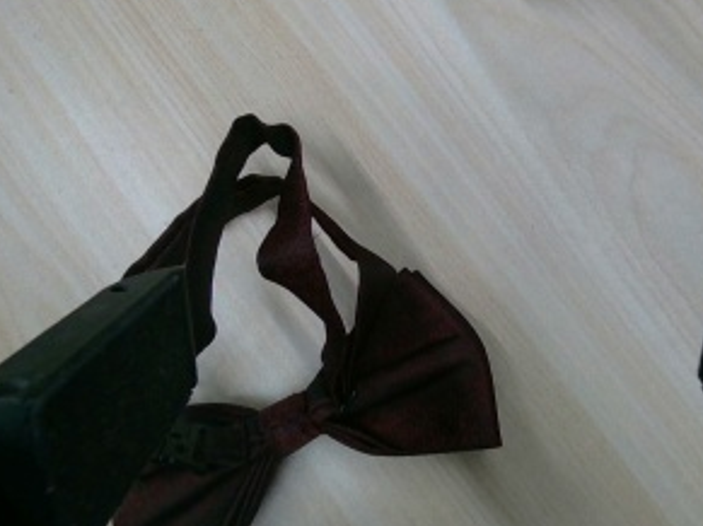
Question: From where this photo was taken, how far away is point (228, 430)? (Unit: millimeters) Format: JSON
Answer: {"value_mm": 168}

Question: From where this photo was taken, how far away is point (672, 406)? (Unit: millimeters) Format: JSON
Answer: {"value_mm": 158}

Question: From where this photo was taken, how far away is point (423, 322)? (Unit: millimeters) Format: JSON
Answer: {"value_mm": 163}

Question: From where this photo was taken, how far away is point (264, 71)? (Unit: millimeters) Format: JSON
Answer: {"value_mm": 185}

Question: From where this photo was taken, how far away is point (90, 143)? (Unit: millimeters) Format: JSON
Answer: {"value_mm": 190}

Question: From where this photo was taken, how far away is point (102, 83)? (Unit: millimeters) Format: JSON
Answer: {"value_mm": 191}

